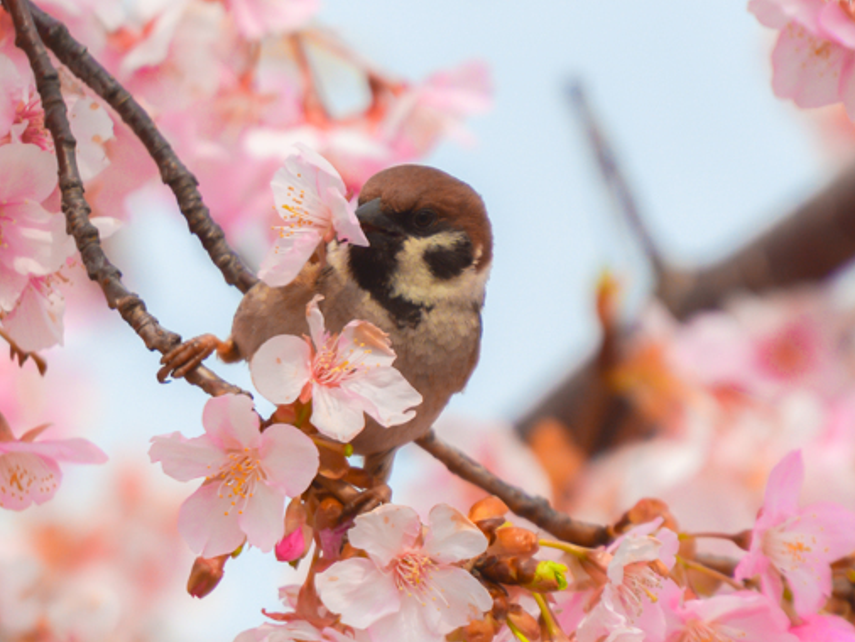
> Grasp planning: width of the sparrow?
1: 1.7 cm 2: 3.0 cm 3: 5.5 cm
3
> Work out how far the thin twig at [76, 190] is from the sparrow at [384, 294].
1: 10.5 cm 2: 6.5 cm
1
> Estimate the camera's range to the sparrow.
1: 145.2 cm 2: 48.2 cm 3: 83.7 cm 4: 27.8 cm
2
